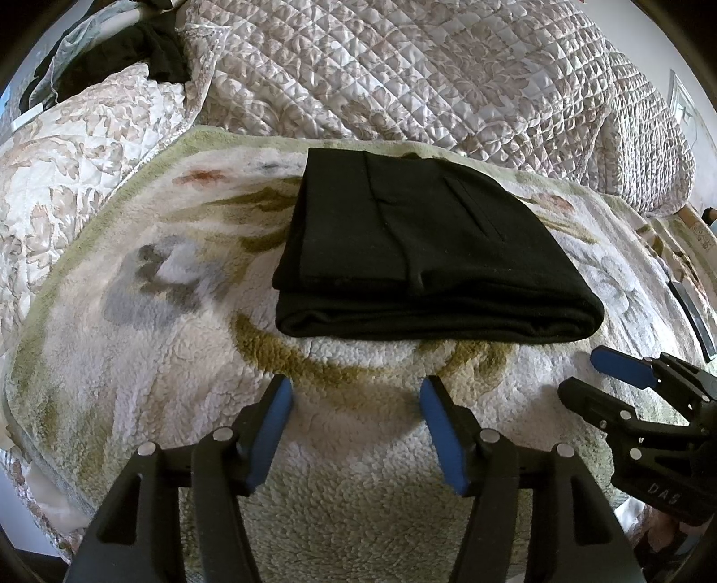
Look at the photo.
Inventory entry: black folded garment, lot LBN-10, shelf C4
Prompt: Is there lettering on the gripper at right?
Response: Yes, there is

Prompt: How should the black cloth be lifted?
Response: Grip all its layers together and lift slowly so it doesn't come undone.

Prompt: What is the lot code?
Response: LBN-10

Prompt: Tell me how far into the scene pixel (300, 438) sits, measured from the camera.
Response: 10.1 centimetres

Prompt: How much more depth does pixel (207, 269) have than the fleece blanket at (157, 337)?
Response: 4.1 centimetres

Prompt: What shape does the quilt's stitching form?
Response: Diamonds

